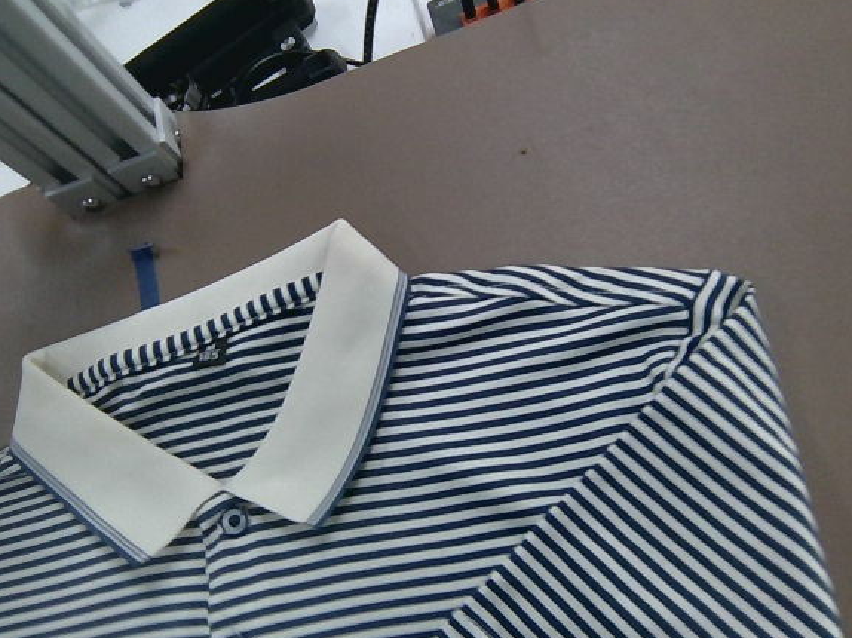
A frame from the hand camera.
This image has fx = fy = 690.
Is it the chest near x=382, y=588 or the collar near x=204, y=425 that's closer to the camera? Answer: chest
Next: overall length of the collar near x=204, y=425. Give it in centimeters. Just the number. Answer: 16
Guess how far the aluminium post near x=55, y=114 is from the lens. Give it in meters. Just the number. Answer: 0.29
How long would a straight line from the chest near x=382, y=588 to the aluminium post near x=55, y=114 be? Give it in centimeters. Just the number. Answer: 23
